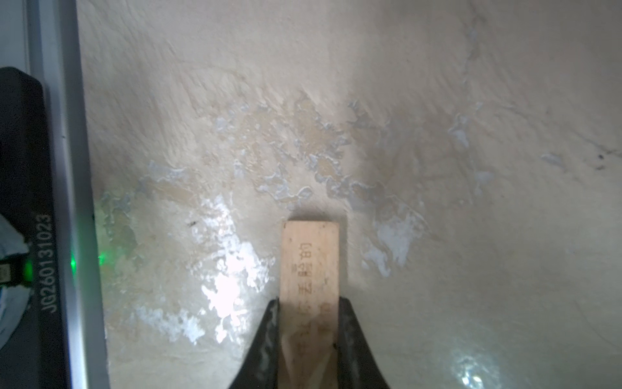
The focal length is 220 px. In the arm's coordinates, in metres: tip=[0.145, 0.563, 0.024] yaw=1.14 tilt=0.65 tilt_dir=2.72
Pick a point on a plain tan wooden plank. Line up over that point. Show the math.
Plain tan wooden plank: pixel (309, 249)
Spot straight below the gripper: (304, 316)
Offset right in the picture ≈ 0.002 m
Offset up in the picture ≈ 0.027 m
Picture right, in the arm's axes = (cos(yaw), sin(yaw)) = (cos(1.14), sin(1.14)) = (0.418, 0.909)
Picture up, in the arm's axes = (-sin(yaw), cos(yaw)) = (-0.909, 0.418)
Move = offset right × picture right + offset up × picture up = 0.002 × (0.418, 0.909) + 0.027 × (-0.909, 0.418) = (-0.024, 0.013) m
New position = tip + move = (0.145, 0.563) + (-0.024, 0.013) = (0.121, 0.576) m
Distance to move = √((-0.024)² + 0.013²) = 0.027 m
Lined up before moving (within 0.02 m)? 0.027 ≥ 0.02, so no
